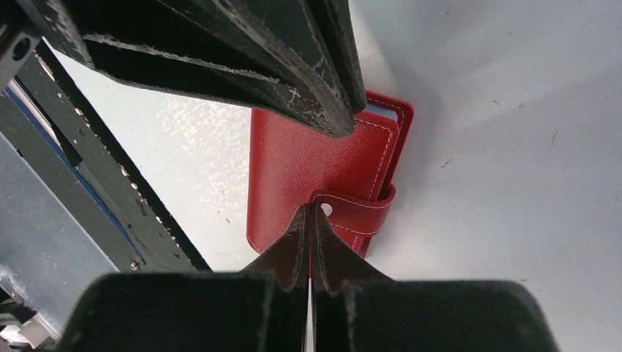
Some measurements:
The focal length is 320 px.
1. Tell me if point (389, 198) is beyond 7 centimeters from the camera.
yes
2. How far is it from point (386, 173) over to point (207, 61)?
8.7 centimeters
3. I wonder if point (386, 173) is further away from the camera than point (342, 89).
yes
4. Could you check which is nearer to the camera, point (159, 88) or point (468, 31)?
point (159, 88)
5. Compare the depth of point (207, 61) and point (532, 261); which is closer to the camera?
point (207, 61)
